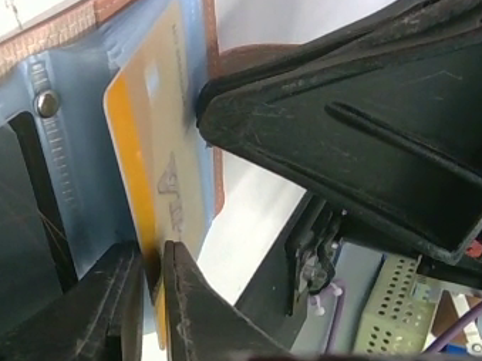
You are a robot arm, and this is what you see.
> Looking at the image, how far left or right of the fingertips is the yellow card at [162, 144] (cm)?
The left-right offset of the yellow card at [162, 144] with respect to the end effector is 0.2 cm to the right.
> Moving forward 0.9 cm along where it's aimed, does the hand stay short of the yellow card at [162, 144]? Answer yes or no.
yes
